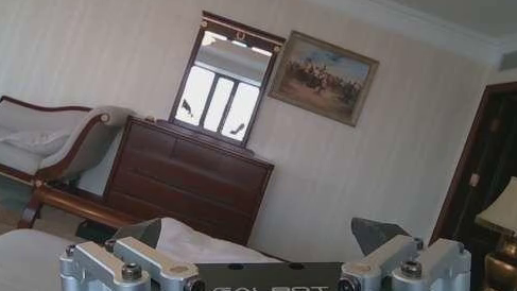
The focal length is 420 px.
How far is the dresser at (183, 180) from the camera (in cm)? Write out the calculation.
True size ≈ 112.9 cm
Edge pixels: (116, 157), (258, 207)
Size in the image = √((258 − 116)² + (207 − 157)²) = 151 px
Depth = focal length × true size / size in the image = 420 × 112.9 / 151 = 314.0 cm
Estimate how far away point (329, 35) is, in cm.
358.5
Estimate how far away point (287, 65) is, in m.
3.583
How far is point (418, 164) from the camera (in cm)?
360.8
